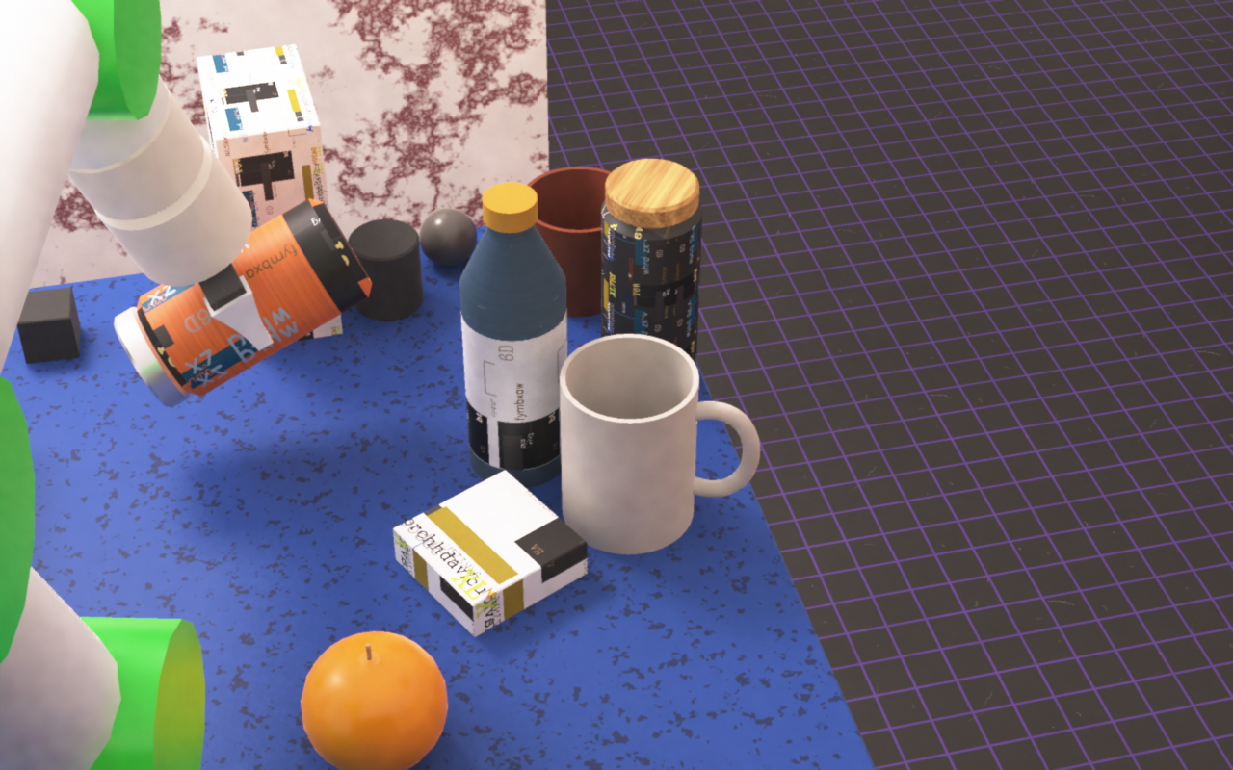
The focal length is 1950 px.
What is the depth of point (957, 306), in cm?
231.2
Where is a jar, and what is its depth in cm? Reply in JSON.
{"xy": [287, 296], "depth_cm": 110.9}
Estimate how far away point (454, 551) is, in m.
1.085
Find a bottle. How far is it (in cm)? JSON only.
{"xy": [513, 342], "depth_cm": 109.0}
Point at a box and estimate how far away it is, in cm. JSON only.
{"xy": [490, 552], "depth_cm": 108.4}
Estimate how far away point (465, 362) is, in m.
1.124
